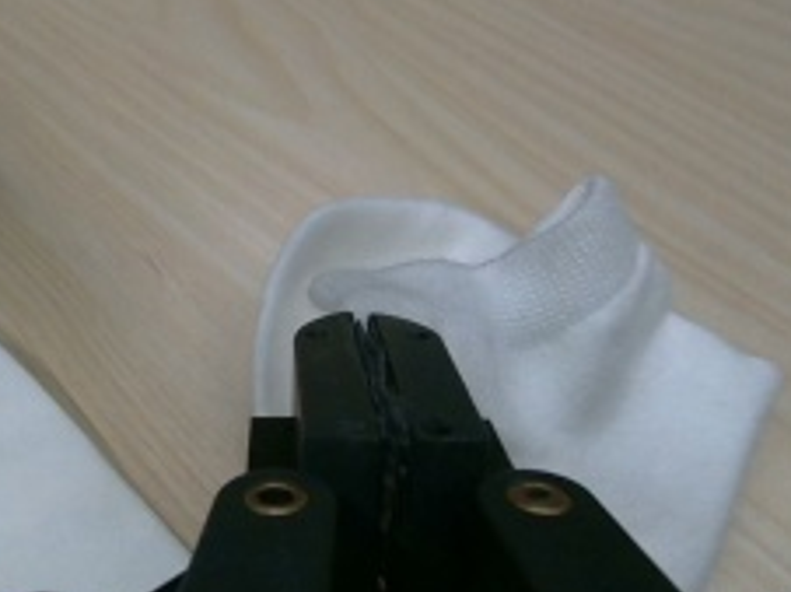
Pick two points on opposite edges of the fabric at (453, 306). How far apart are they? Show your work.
Real span ≈ 10.5 cm
Edges: (290, 237), (755, 433)
Apparent span = √((755 − 290)² + (433 − 237)²) = 505 px
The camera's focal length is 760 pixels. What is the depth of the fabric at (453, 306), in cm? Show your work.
Depth = focal length × real span / apparent span = 760 × 10.5 / 505 = 15.8 cm
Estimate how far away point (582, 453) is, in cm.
14.5
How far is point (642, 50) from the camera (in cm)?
21.3
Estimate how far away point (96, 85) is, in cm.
20.4
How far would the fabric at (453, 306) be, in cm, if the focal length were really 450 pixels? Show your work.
Depth = focal length × real span / apparent span = 450 × 10.5 / 505 = 9.4 cm
